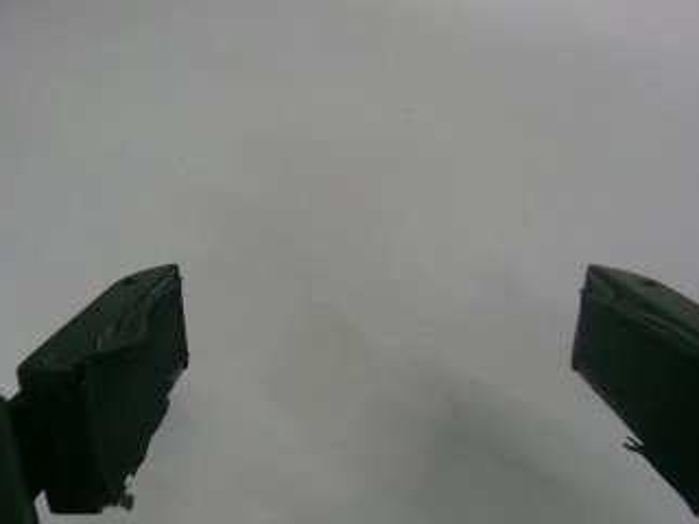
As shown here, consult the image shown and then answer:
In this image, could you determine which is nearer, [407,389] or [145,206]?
[407,389]

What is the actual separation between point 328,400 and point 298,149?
86mm

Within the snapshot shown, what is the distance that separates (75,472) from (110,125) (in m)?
0.134

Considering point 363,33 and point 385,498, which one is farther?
point 363,33

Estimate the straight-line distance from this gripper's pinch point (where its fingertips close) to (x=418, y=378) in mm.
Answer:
32

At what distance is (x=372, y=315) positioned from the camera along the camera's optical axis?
0.136 meters

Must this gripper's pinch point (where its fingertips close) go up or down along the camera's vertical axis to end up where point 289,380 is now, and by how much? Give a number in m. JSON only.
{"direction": "down", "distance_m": 0.025}

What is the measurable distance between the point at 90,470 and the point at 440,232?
11.5 cm

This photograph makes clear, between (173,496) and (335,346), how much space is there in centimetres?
5.4

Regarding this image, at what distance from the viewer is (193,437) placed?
0.117m

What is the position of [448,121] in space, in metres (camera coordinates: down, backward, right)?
(-0.052, -0.176, 0.037)

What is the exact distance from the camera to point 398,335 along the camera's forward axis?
5.28 inches

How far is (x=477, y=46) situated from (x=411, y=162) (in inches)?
2.83

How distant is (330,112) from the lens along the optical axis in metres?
0.174

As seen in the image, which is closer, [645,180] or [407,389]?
[407,389]

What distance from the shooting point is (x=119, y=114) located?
16.6 cm

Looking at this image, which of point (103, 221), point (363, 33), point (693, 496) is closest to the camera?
point (693, 496)

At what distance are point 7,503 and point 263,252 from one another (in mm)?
100

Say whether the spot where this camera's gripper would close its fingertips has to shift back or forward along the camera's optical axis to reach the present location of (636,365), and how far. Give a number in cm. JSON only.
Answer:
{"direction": "back", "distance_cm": 3.8}

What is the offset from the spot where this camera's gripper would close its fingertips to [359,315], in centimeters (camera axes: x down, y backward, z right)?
(0.9, -2.4, -0.3)

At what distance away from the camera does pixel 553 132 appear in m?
0.178

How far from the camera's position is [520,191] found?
0.534 ft

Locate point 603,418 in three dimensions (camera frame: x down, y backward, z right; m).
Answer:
(0.042, -0.128, 0.068)

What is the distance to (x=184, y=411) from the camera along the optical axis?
12.0cm

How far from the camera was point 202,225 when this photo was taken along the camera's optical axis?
147 mm

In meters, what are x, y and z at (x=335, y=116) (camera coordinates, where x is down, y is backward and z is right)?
(-0.053, -0.173, -0.005)

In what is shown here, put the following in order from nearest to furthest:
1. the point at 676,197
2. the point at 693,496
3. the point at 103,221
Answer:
the point at 693,496 → the point at 103,221 → the point at 676,197
